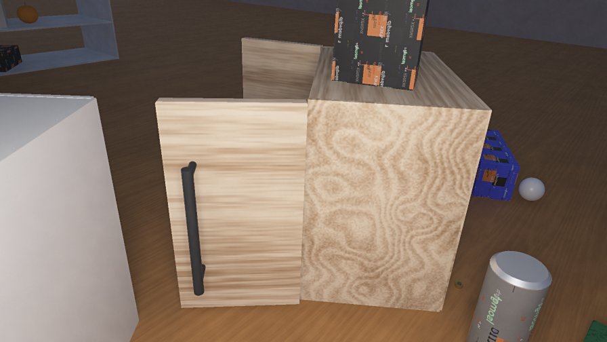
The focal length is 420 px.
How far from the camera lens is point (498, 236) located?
0.662 meters

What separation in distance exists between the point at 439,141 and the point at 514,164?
0.404 m

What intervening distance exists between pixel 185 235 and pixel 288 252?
115 millimetres

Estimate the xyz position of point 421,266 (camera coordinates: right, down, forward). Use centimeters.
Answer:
(13.8, 11.1, 48.5)

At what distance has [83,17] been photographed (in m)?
1.669

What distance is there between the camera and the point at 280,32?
2433mm

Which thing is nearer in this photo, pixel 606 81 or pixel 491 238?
pixel 491 238

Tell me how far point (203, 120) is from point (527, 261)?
33.5cm

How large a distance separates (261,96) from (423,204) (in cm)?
39.6

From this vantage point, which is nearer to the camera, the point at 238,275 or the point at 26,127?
the point at 26,127

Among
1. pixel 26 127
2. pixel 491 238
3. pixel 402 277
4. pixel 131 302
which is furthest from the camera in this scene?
pixel 491 238

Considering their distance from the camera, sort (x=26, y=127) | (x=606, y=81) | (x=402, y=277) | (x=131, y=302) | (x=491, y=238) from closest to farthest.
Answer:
(x=26, y=127) → (x=131, y=302) → (x=402, y=277) → (x=491, y=238) → (x=606, y=81)

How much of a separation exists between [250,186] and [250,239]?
66 mm

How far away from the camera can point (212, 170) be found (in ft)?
1.381

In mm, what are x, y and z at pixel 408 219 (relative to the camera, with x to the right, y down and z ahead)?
(116, 53, 458)

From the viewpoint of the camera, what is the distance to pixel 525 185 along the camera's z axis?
753 mm

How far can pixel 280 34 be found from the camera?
7.839 ft

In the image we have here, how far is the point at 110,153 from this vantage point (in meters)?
0.886

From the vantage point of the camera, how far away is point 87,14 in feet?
5.631

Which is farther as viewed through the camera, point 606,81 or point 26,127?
point 606,81

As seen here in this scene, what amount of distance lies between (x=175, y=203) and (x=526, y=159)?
32.06 inches

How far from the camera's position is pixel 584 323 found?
1.656 feet

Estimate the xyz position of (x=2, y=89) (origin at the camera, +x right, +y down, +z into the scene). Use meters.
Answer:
(-0.913, -0.247, 1.260)
